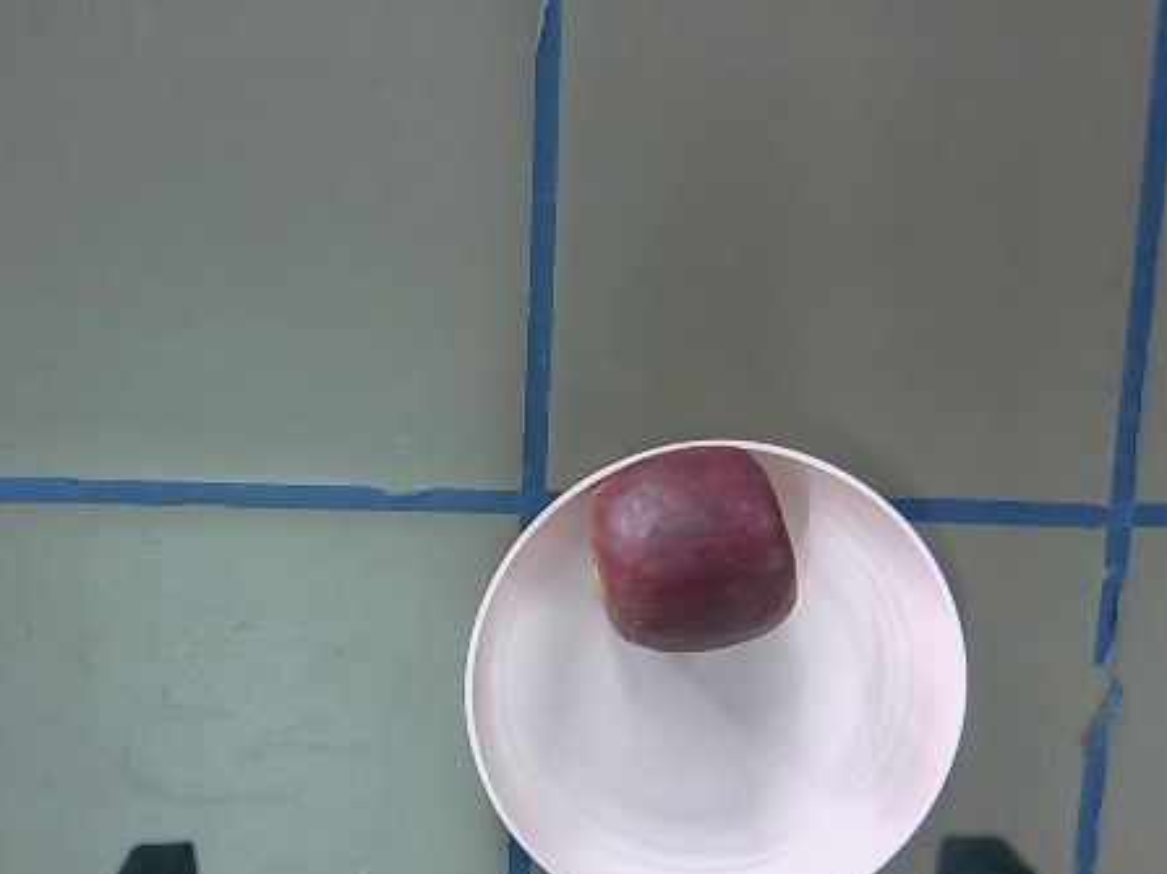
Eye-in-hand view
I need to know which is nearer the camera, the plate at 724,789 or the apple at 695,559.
It's the apple.
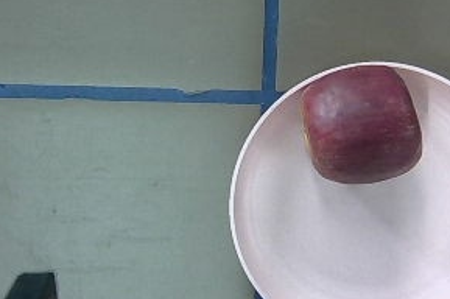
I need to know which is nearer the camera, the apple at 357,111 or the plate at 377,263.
It's the apple.
